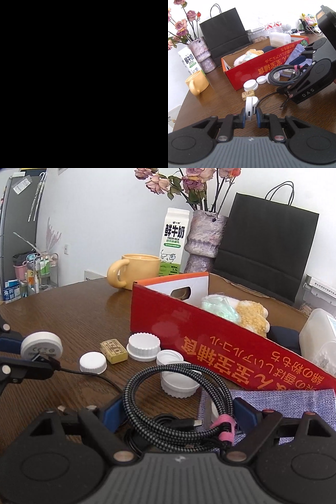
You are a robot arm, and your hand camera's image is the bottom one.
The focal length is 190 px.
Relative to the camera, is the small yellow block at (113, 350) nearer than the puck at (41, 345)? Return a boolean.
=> False
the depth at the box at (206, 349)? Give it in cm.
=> 20.2 cm.
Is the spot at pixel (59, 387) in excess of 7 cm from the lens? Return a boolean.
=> True
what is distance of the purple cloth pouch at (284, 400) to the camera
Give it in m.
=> 0.149 m.
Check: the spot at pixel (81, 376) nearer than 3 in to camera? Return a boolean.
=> False
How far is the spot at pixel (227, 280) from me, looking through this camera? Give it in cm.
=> 38.2 cm.
